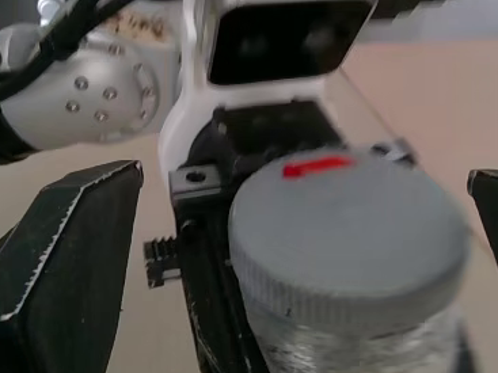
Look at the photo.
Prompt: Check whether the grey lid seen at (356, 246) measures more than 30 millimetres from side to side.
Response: yep

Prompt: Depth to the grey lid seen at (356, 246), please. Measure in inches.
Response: about 3.8 inches

